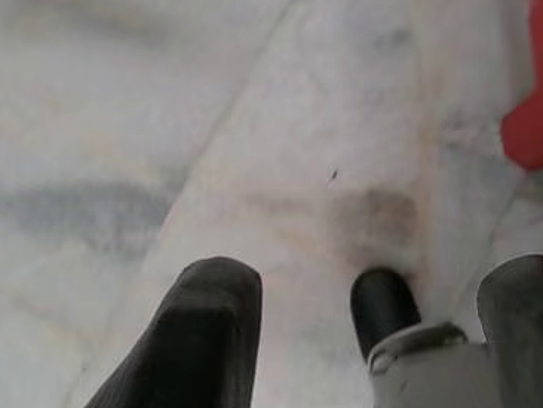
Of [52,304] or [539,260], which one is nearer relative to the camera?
[539,260]

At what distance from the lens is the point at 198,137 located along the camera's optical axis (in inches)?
25.90

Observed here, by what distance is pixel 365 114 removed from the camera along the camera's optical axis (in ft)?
2.084

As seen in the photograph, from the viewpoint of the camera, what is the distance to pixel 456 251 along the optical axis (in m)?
0.627

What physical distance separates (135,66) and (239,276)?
24.00 inches

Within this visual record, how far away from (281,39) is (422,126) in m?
0.175

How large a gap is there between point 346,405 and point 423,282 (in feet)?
0.525

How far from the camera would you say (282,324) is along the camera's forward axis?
2.126 feet

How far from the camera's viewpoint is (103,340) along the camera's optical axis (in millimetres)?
675

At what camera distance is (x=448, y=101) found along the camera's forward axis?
62.4 centimetres

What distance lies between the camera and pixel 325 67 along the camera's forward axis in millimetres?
640

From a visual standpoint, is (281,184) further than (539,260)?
Yes

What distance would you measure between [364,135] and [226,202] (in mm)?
164

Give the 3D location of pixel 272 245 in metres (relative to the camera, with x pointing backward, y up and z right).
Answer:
(-0.650, -0.046, 0.002)

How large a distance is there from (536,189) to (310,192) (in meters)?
0.241

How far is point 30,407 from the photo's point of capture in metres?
0.688

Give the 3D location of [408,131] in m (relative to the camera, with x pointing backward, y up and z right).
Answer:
(-0.630, 0.077, 0.146)

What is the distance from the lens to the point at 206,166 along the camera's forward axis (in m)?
0.657

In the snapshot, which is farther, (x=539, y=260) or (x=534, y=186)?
(x=534, y=186)

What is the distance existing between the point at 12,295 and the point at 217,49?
35.3 cm

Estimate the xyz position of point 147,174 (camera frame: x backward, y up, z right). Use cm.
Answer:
(-66.5, 3.1, -13.2)
